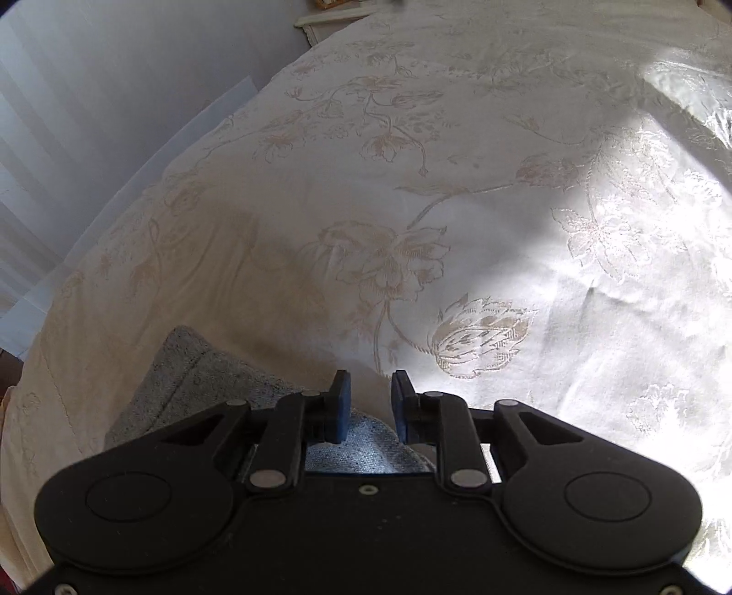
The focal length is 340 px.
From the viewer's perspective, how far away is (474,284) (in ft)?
0.687

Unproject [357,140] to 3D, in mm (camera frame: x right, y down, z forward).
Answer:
(-11, -161, 319)

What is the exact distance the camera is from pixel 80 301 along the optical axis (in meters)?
0.321

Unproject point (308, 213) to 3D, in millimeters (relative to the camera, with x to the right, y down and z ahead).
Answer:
(-51, -73, 279)

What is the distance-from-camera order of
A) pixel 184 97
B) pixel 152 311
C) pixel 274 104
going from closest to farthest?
pixel 152 311 < pixel 274 104 < pixel 184 97

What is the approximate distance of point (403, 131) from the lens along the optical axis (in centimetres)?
31.4

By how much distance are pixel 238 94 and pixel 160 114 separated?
0.309 meters

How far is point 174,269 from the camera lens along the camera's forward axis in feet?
0.950

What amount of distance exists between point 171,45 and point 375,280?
114.7 centimetres

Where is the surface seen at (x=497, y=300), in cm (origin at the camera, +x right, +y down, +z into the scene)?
(7.9, 0.0, 20.0)

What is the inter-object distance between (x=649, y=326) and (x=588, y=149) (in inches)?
7.04

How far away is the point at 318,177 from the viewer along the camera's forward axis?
0.300m

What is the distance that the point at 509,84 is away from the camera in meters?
0.334

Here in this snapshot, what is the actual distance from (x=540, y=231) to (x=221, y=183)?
32.0 centimetres

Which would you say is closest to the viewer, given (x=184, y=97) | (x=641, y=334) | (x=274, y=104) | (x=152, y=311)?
(x=641, y=334)

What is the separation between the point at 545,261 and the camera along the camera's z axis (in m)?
0.198

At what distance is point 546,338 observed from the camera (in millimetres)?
179

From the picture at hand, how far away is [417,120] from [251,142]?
7.99 inches

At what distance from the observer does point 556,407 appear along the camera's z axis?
0.527ft

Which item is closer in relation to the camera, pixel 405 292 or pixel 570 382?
pixel 570 382

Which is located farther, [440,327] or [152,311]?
[152,311]

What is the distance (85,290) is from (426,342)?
1.373 ft
